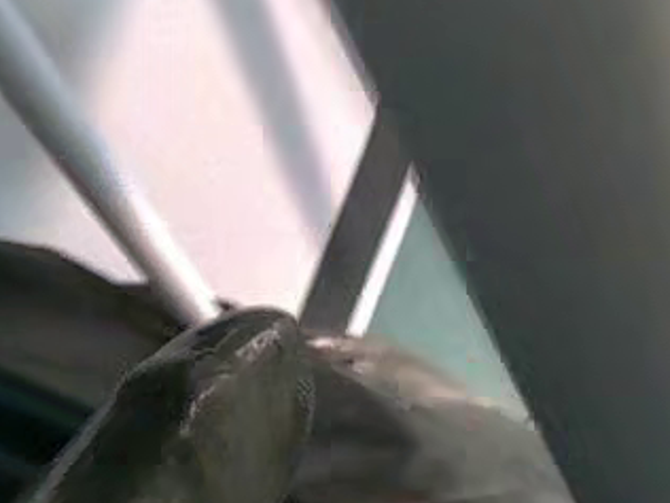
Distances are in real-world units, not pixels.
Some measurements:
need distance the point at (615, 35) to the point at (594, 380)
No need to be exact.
3 centimeters.
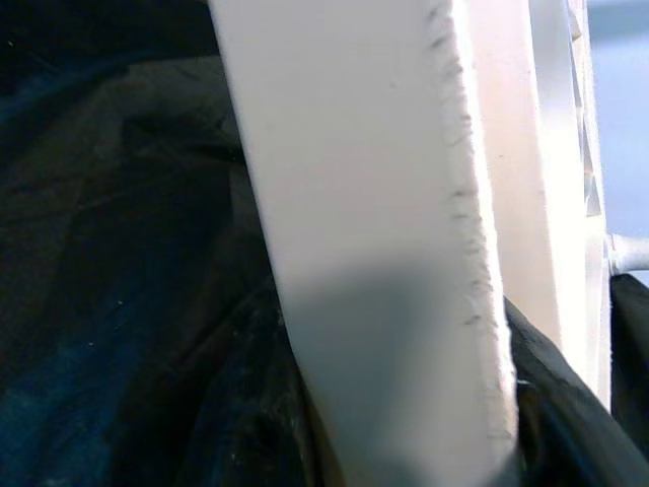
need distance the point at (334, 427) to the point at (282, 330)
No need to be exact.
2 centimeters.
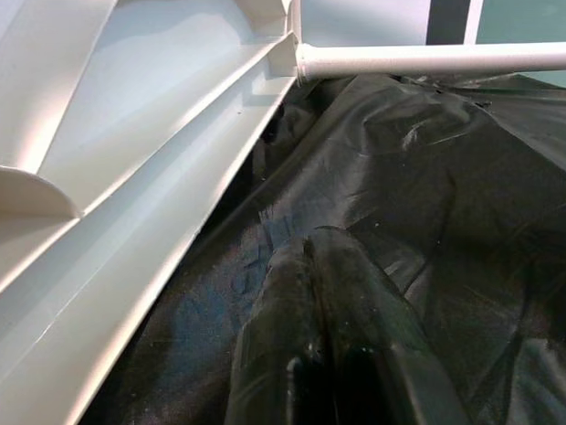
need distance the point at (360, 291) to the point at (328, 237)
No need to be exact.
2 centimeters.
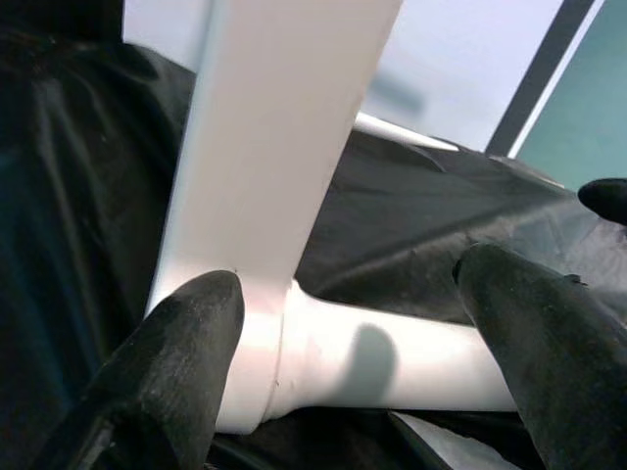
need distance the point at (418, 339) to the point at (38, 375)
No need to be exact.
13 centimeters.
